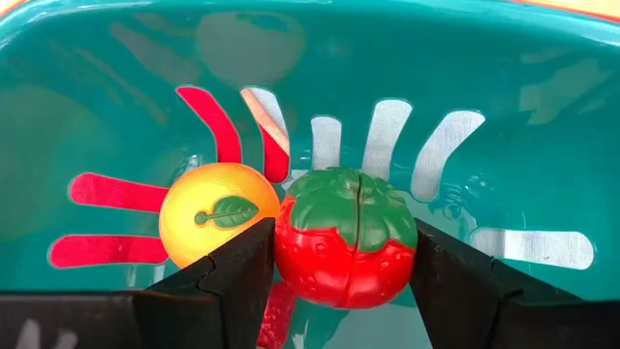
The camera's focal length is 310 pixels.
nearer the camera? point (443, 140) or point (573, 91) point (573, 91)
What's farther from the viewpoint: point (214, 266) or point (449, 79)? point (449, 79)
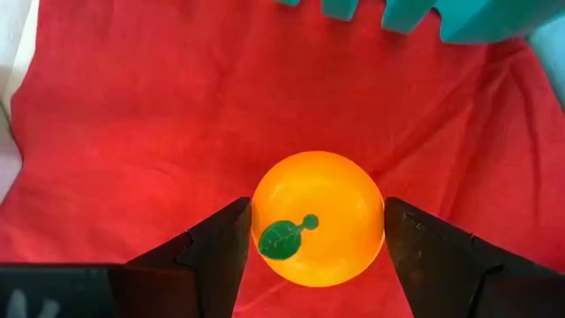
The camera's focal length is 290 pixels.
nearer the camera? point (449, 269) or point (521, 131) point (449, 269)
